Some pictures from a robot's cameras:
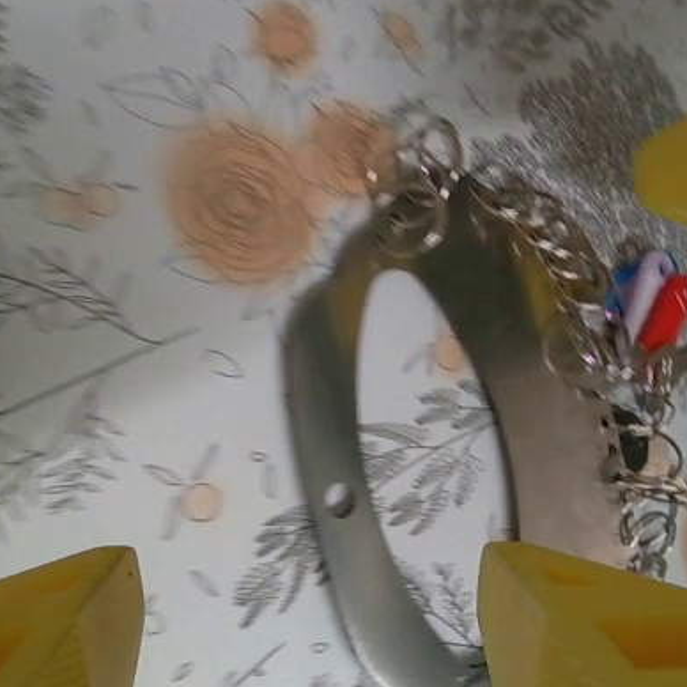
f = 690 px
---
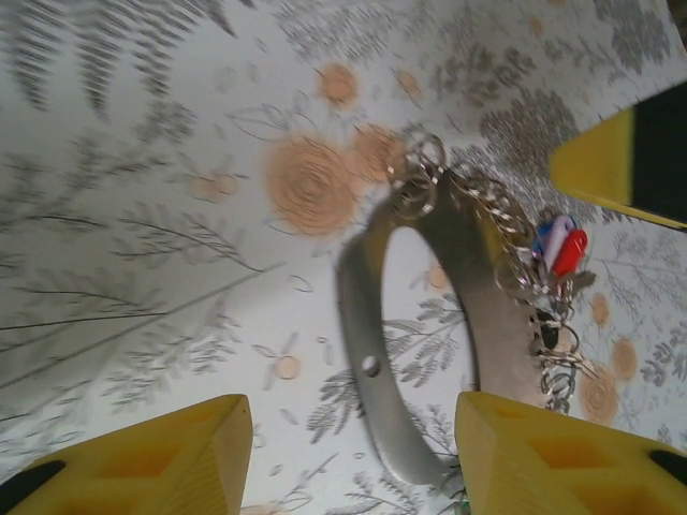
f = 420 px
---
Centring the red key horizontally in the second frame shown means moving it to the left.
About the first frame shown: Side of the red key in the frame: right.
